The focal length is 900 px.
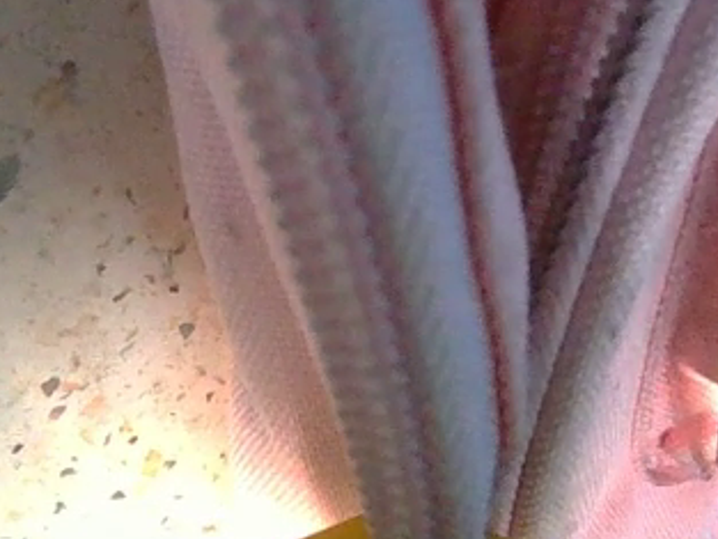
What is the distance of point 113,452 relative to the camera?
12.4cm

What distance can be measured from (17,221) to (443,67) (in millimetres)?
52

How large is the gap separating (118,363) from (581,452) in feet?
0.19

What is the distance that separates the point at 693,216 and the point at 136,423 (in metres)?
0.08

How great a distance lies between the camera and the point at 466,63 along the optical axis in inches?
2.73

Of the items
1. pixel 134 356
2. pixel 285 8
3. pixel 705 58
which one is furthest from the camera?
pixel 134 356

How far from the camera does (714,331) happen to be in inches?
4.51

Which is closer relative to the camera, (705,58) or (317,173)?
(317,173)

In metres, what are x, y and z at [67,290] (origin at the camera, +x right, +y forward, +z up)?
(-0.033, 0.105, -0.002)

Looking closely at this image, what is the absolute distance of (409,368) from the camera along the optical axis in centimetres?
6.7

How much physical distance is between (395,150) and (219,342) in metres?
0.07

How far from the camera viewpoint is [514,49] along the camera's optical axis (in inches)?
3.41

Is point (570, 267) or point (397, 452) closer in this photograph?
point (397, 452)

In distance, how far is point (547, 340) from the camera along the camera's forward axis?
96mm

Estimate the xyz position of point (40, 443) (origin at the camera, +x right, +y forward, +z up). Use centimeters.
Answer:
(-3.9, 11.3, -2.1)

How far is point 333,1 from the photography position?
0.06m

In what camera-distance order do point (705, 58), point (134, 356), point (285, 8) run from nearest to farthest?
1. point (285, 8)
2. point (705, 58)
3. point (134, 356)

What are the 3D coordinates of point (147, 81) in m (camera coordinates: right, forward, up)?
(-0.023, 0.099, 0.021)

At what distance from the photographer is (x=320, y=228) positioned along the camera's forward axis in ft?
0.20

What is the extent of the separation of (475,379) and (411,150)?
0.065 feet

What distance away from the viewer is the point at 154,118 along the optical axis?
0.335 ft

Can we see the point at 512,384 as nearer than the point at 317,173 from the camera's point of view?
No

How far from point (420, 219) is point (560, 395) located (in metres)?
0.04
